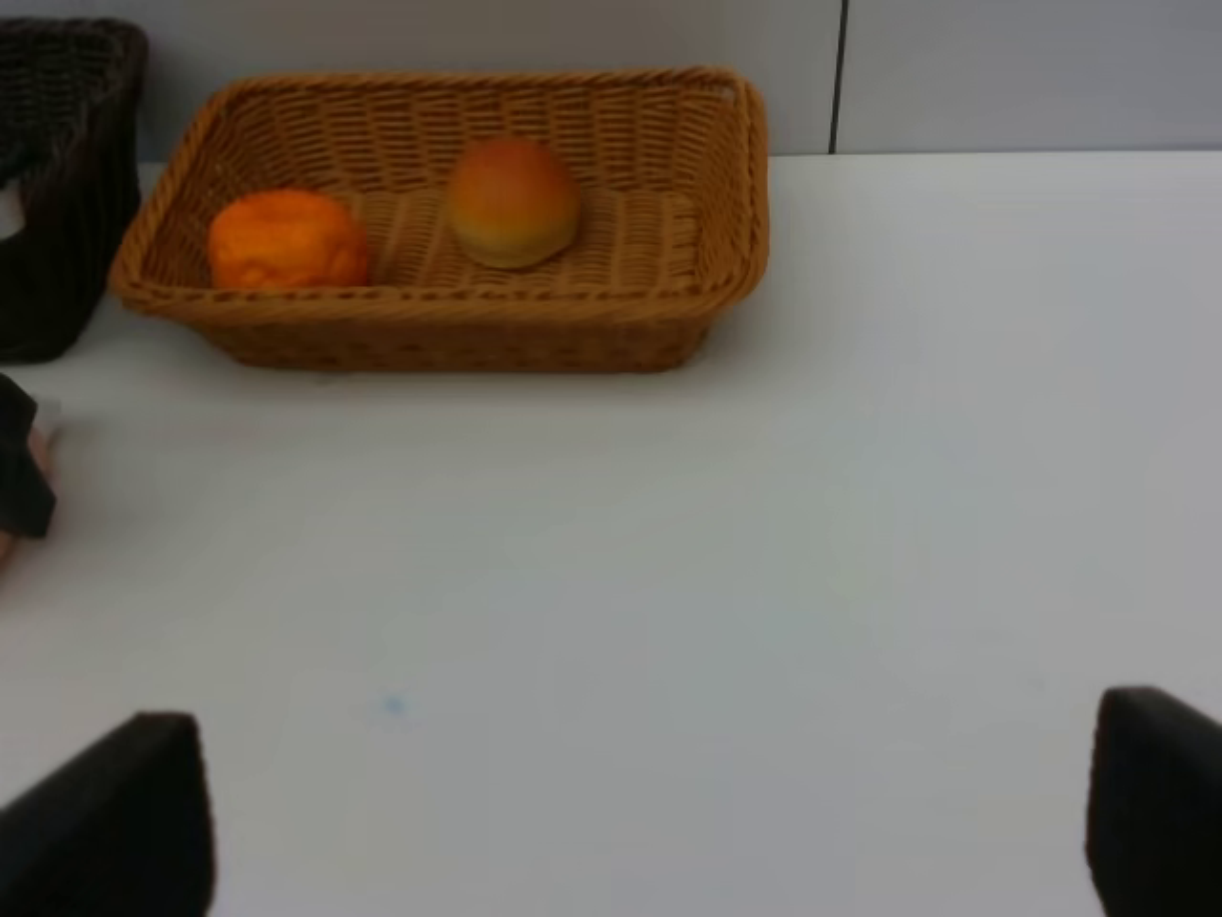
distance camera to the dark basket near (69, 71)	62 centimeters
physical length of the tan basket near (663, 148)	29 centimeters
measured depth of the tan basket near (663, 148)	62 centimeters
